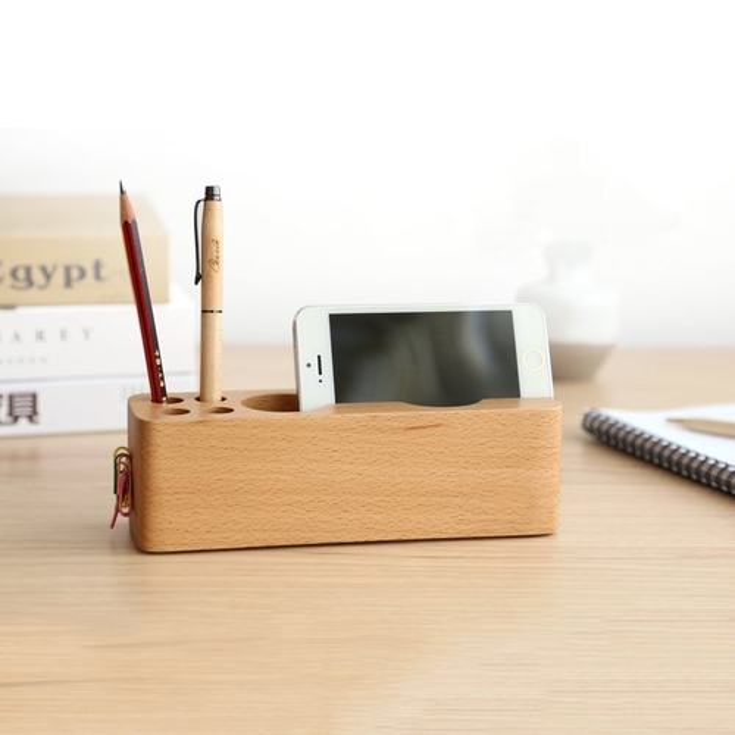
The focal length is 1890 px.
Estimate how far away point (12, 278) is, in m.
1.11
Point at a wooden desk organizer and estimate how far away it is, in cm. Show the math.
Position in the image: (340, 471)
Edges: (134, 474), (557, 468)
Span in pixels = √((557 - 134)² + (474 - 468)²) = 423 px
Physical span ≈ 19.8 cm
Distance from the camera = focal length × physical span / span in pixels = 1890 × 19.8 / 423 = 88.5 cm
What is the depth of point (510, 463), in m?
0.90
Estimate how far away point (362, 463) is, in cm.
88.4
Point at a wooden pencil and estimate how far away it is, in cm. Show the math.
Position in the image: (141, 299)
Edges: (121, 181), (162, 402)
Span in pixels = √((162 - 121)² + (402 - 181)²) = 225 px
Physical span ≈ 10.7 cm
Distance from the camera = focal length × physical span / span in pixels = 1890 × 10.7 / 225 = 89.9 cm
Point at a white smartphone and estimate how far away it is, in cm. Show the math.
Position in the image: (421, 355)
Edges: (294, 355), (547, 352)
Span in pixels = √((547 - 294)² + (355 - 352)²) = 253 px
Physical span ≈ 12.3 cm
Distance from the camera = focal length × physical span / span in pixels = 1890 × 12.3 / 253 = 91.9 cm
